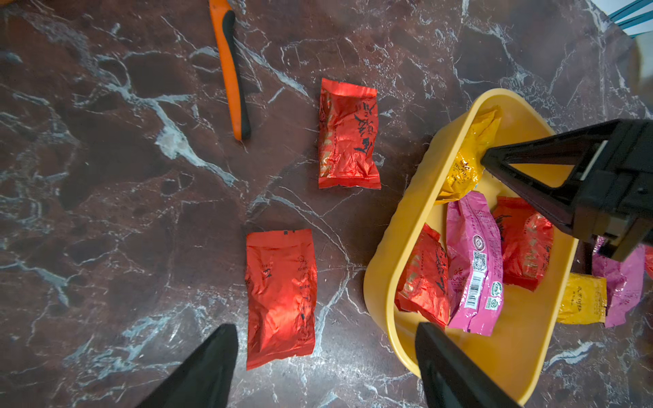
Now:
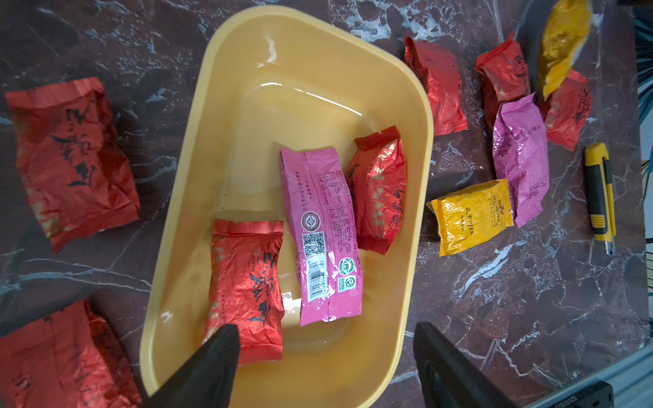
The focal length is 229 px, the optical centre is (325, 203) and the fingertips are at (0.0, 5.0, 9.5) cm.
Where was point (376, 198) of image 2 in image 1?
[532, 245]
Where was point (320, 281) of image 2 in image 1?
[474, 294]
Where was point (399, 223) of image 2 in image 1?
[544, 271]
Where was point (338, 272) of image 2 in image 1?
[489, 292]
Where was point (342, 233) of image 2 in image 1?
[497, 261]
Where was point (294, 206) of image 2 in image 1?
[467, 226]
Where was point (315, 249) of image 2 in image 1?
[479, 266]
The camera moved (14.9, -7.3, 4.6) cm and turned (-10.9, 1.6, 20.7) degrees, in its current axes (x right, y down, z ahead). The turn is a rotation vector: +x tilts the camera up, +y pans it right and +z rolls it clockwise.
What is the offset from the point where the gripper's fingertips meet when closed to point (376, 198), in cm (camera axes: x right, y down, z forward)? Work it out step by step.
In image 1: (532, 245)
Lens distortion: small
Corrected for the turn = (532, 245) rotated by (10.9, -1.6, -20.7) degrees = (517, 128)
Parallax in x = 517 − 376 = 141 px
Pixels from centre = 517 − 325 = 192 px
Depth = (focal length × move right − pixels from centre × move ahead) ÷ parallax = (229 × 14.9 − 192 × 4.6) ÷ 141 = (3412.1 − 883.2) ÷ 141 = 2528.9 ÷ 141 = 17.9 cm
Right of the camera = (x − centre x) × depth ÷ focal length = (376 − 325) × 17.9 ÷ 229 = 4.0 cm
Down from the camera = (y − centre y) × depth ÷ focal length = (198 − 203) × 17.9 ÷ 229 = -0.4 cm
Offset = (right, down, depth) − fingertips = (4.0, -0.4, 17.9) − (0.0, 5.0, 9.5) = (4.0, -5.4, 8.4) cm
Between the fingers? no
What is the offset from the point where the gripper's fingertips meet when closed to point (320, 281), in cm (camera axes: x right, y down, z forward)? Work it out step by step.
In image 1: (474, 294)
Lens distortion: small
Corrected for the turn = (474, 294) rotated by (10.9, -1.6, -20.7) degrees = (474, 193)
Parallax in x = 474 − 320 = 154 px
Pixels from centre = 474 − 325 = 149 px
Depth = (focal length × move right − pixels from centre × move ahead) ÷ parallax = (229 × 14.9 − 149 × 4.6) ÷ 154 = (3412.1 − 685.4) ÷ 154 = 2726.7 ÷ 154 = 17.7 cm
Right of the camera ≈ -0.4 cm
Down from the camera ≈ 5.7 cm
Offset = (right, down, depth) − fingertips = (-0.4, 5.7, 17.7) − (0.0, 5.0, 9.5) = (-0.4, 0.7, 8.2) cm
Between the fingers? no
